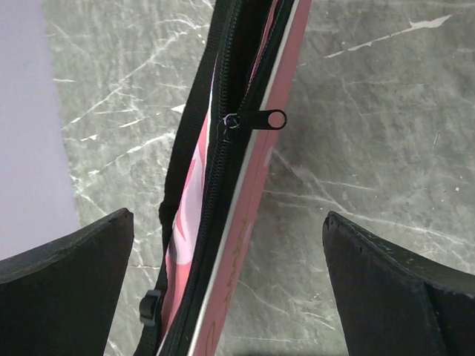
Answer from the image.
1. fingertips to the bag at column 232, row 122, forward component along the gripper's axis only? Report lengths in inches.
1.1 in
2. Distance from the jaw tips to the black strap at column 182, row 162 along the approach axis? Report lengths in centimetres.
5.7 cm
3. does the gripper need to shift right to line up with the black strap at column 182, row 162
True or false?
false
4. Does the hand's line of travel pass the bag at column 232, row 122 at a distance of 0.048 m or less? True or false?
true
